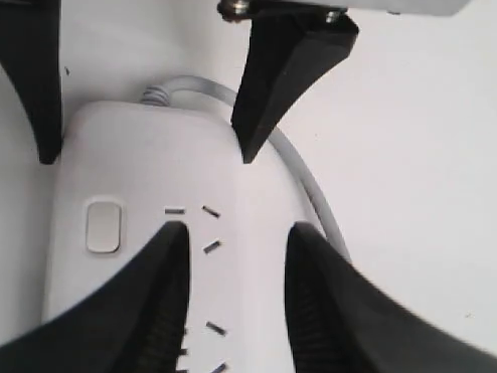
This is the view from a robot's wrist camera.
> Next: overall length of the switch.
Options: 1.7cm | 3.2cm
1.7cm
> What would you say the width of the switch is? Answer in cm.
1.1cm
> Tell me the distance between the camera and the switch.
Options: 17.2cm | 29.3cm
17.2cm
